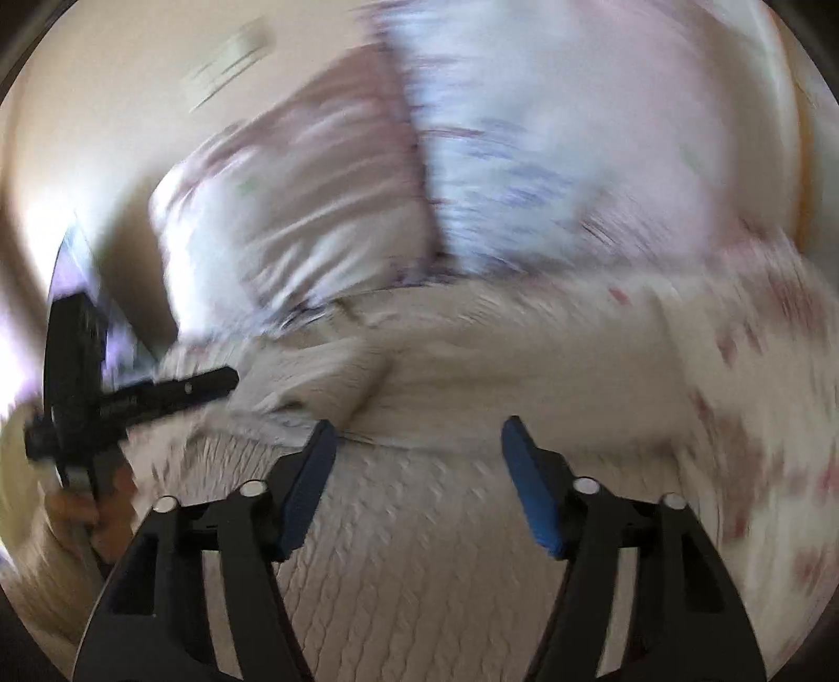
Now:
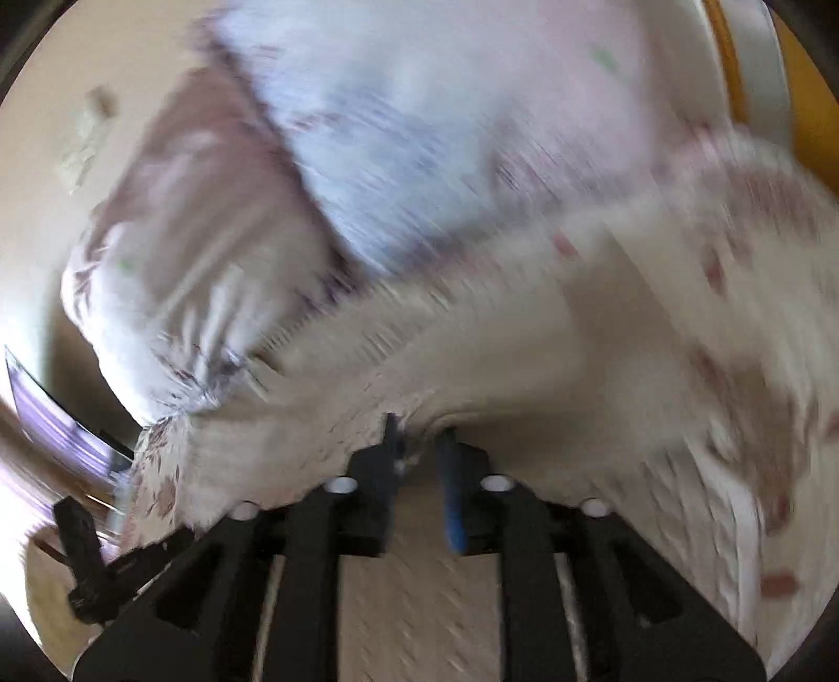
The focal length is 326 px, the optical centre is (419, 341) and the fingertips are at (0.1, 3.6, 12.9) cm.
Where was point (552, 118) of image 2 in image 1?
[638, 197]
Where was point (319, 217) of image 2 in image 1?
[432, 210]
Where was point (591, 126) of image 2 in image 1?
[667, 212]
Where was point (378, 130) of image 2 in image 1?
[505, 158]
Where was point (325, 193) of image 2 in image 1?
[446, 193]
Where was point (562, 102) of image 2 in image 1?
[649, 186]
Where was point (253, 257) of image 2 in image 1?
[369, 222]
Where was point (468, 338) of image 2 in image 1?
[529, 340]
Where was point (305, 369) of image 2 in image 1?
[383, 325]
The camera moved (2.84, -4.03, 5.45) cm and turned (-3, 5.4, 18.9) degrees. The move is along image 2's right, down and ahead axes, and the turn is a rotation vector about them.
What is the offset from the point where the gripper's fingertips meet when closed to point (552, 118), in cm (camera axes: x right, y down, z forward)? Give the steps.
In image 1: (638, 197)
Lens distortion: too large to triangulate
Estimated depth ≈ 19.6 cm
Right of the camera ≈ 10.5 cm
Down from the camera ≈ -17.6 cm
Offset = (right, down, depth) - fingertips = (10.5, -17.6, 19.6) - (0.1, 3.6, 12.9) = (10.4, -21.2, 6.7) cm
Would the fingertips close on that exact spot? no
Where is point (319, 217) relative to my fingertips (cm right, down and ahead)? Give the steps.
In image 1: (432, 210)
Lens distortion: too large to triangulate
Estimated depth ≈ 29.5 cm
Right of the camera ≈ -9.9 cm
Down from the camera ≈ -12.3 cm
Offset = (right, down, depth) - fingertips = (-9.9, -12.3, 29.5) - (0.1, 3.6, 12.9) = (-10.0, -15.9, 16.6) cm
Would the fingertips close on that exact spot? no
